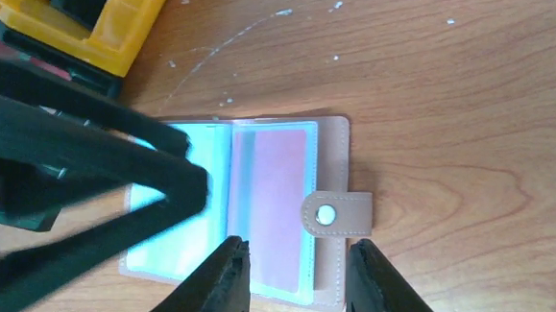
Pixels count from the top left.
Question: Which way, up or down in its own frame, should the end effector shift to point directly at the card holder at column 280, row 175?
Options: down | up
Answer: down

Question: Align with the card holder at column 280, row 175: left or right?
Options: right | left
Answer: left

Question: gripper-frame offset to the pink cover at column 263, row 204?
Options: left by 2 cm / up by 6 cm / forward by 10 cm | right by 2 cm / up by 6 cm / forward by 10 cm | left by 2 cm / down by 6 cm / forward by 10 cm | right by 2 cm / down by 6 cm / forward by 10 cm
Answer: left by 2 cm / down by 6 cm / forward by 10 cm

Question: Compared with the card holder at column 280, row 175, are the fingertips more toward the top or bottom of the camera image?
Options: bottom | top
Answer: bottom

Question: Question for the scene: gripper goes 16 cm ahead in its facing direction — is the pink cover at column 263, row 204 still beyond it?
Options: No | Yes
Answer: No

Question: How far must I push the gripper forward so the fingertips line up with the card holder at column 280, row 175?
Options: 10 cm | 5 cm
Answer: 10 cm

